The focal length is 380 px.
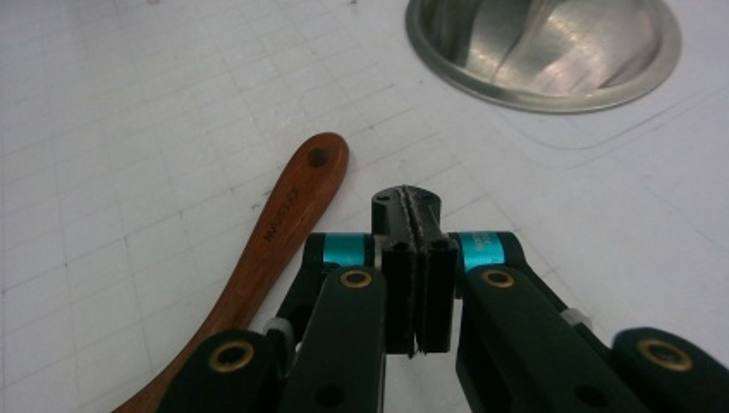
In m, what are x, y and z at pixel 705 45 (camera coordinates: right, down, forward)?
(0.179, -0.084, 0.196)

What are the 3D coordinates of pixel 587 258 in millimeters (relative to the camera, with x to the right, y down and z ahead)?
(84, 20, 140)

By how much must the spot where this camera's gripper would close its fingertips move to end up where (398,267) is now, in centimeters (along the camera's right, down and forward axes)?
(-0.2, 0.6, -3.7)

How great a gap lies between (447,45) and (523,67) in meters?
0.04

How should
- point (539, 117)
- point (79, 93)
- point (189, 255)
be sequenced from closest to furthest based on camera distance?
point (189, 255) < point (539, 117) < point (79, 93)

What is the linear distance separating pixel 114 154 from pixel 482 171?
6.88 inches

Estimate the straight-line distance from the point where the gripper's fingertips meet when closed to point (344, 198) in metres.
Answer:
0.05

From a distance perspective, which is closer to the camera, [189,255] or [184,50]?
[189,255]

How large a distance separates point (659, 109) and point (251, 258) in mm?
196

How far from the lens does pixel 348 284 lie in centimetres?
6.6

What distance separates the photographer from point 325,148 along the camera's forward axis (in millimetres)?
158

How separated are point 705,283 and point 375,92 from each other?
0.513ft

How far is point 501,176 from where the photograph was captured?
6.34 inches

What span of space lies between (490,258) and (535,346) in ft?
0.08

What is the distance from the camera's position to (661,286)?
0.13 m

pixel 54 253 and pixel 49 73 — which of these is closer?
pixel 54 253

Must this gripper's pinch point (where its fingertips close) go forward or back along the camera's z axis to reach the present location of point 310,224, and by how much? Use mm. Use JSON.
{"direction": "forward", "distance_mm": 33}

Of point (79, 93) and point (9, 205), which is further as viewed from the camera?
point (79, 93)

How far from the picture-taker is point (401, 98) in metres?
0.19

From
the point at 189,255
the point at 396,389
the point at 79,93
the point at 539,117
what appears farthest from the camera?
the point at 79,93

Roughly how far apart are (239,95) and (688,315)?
0.21 m

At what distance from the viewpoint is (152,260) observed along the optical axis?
0.15 meters

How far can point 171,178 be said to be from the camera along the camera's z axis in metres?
0.17

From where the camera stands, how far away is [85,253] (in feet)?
0.50

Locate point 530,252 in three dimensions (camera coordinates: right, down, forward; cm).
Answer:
(6.3, 1.8, 14.2)

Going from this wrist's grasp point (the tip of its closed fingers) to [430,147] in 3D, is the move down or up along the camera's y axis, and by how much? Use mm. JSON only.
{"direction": "up", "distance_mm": 33}

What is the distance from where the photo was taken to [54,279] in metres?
0.15
